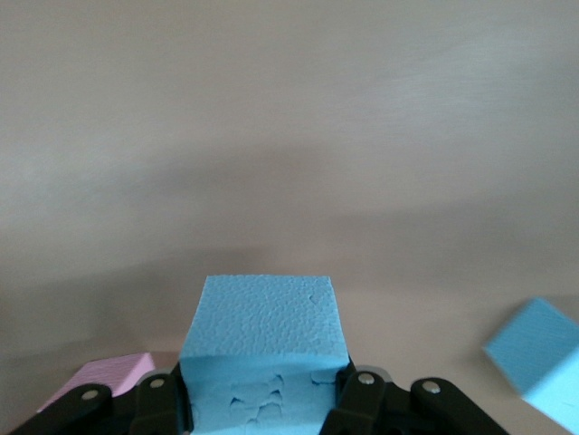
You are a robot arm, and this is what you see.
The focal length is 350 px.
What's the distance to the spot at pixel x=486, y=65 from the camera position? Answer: 241 mm.
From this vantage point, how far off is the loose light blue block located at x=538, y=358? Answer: I'd say 239 mm.
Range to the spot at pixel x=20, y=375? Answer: Somewhere near 324 mm.
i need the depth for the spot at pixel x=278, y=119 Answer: That's 258 mm.
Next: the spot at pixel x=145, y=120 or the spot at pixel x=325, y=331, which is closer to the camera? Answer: The spot at pixel x=325, y=331 is closer.
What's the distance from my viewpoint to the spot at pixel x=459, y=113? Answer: It's about 249 mm away.
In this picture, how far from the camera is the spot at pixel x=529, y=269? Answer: Depth: 272 mm.
